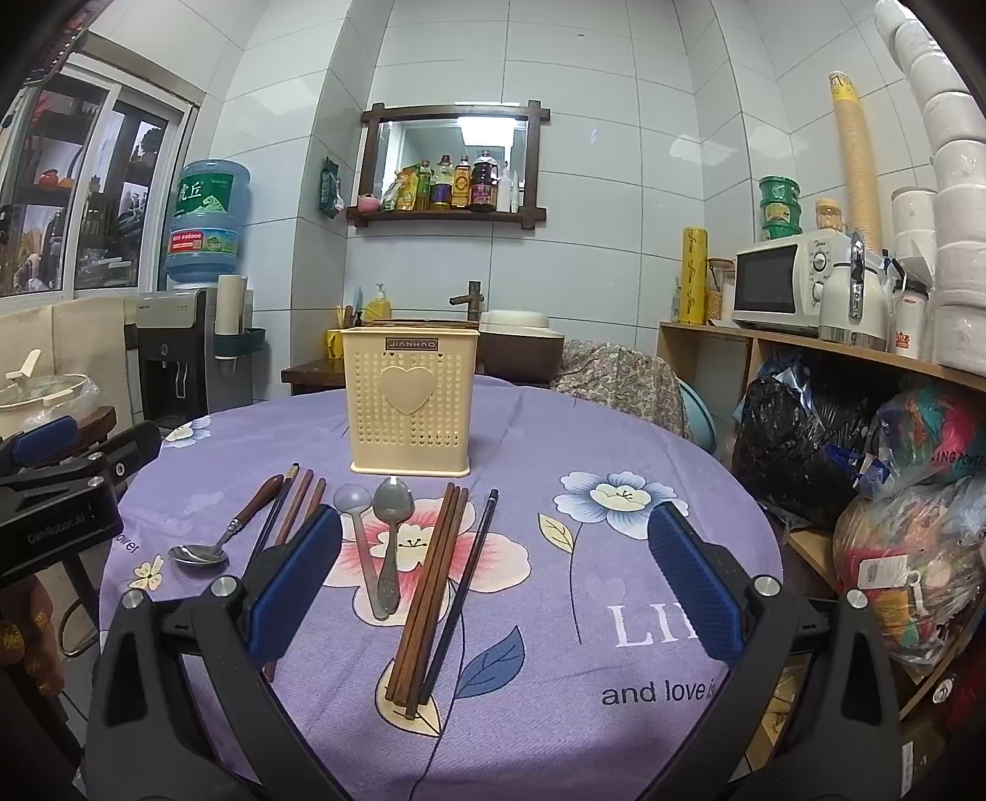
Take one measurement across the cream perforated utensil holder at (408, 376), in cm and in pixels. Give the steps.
Actual span ≈ 13.2 cm
Edge pixels: (347, 397), (470, 402)
Span in pixels = √((470 - 347)² + (402 - 397)²) = 123 px
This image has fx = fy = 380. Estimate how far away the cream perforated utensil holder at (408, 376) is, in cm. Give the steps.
Distance from the camera = focal length × actual span / span in pixels = 380 × 13.2 / 123 = 40.8 cm
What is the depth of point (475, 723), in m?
0.129
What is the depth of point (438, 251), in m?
1.390
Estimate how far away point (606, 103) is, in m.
1.218
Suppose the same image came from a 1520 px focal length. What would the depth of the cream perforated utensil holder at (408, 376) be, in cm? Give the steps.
Distance from the camera = focal length × actual span / span in pixels = 1520 × 13.2 / 123 = 163.1 cm
